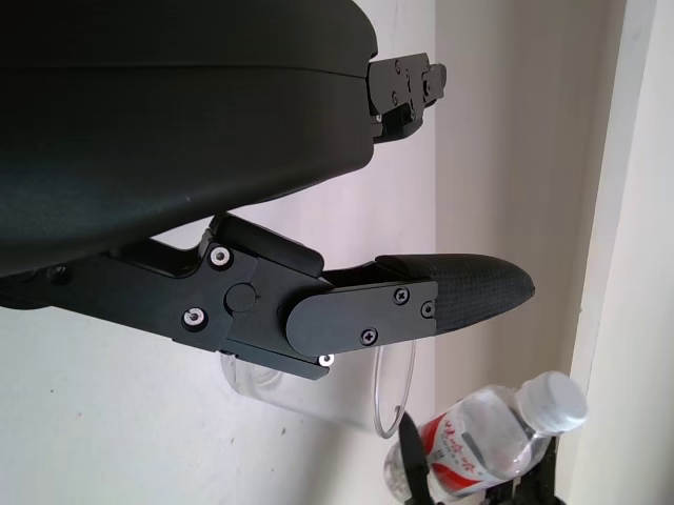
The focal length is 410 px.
Input: Pixel (486, 222) vs pixel (147, 392): is the first one nearer the camera? True or false?
Output: False.
Input: Compute the norm of the vector from pixel (147, 392) to pixel (521, 150). Use a full sentence.
Output: The distance separating pixel (147, 392) and pixel (521, 150) is roughly 312 millimeters.
Input: What's the 3D distance pixel (486, 222) to pixel (614, 317)? Use a full sentence.
Output: Between pixel (486, 222) and pixel (614, 317), the distance is 124 millimeters.
Input: Please give distance of pixel (443, 365) from pixel (411, 235). Use a full sentence.
Output: distance from pixel (443, 365) to pixel (411, 235) is roughly 171 millimeters
Input: How far off is pixel (614, 317) from whoever took this picture? Use a full sentence.
Output: From the lens, pixel (614, 317) is about 325 millimeters away.
Input: Tell me how far into the scene pixel (411, 235) sits, measured from the camera. Use a full sentence.
Output: Pixel (411, 235) lies at roughly 325 millimeters from the camera.
